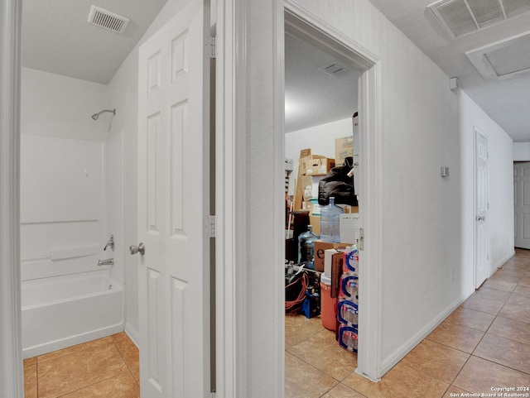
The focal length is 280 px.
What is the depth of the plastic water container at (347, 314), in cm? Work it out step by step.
Opposite edges: (347, 300), (347, 324)
True size ~ 18.7 cm
Size in pixels = 324 - 300 = 24 px
Distance = focal length * true size / size in pixels = 280 * 18.7 / 24 = 218.2 cm
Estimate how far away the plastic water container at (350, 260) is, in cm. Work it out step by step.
Opposite edges: (354, 245), (354, 274)
True size ~ 22.7 cm
Size in pixels = 274 - 245 = 29 px
Distance = focal length * true size / size in pixels = 280 * 22.7 / 29 = 219.2 cm
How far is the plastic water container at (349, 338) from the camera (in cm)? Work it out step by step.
Opposite edges: (348, 326), (348, 350)
True size ~ 18.8 cm
Size in pixels = 350 - 326 = 24 px
Distance = focal length * true size / size in pixels = 280 * 18.8 / 24 = 219.3 cm
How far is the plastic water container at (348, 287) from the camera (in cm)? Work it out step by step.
Opposite edges: (353, 275), (353, 303)
True size ~ 21.5 cm
Size in pixels = 303 - 275 = 28 px
Distance = focal length * true size / size in pixels = 280 * 21.5 / 28 = 215.0 cm
